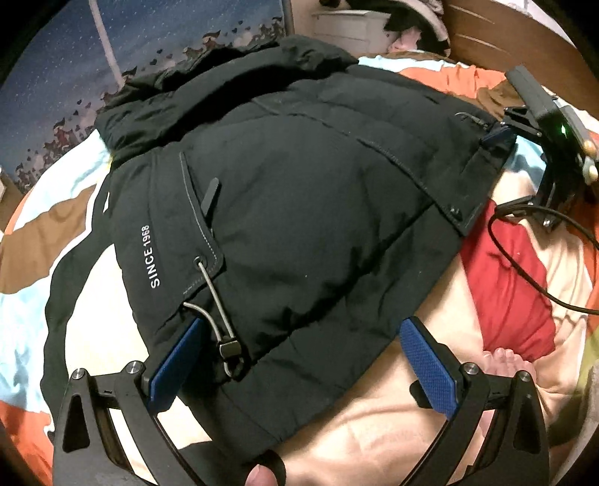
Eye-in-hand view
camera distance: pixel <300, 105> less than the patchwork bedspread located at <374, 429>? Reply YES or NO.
NO.
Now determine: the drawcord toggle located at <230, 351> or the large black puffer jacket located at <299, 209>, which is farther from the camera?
large black puffer jacket
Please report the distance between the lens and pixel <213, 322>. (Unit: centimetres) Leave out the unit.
10.0
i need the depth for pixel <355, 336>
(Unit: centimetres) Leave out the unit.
10.7
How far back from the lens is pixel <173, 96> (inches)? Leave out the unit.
10.2
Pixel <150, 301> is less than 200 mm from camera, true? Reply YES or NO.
YES.
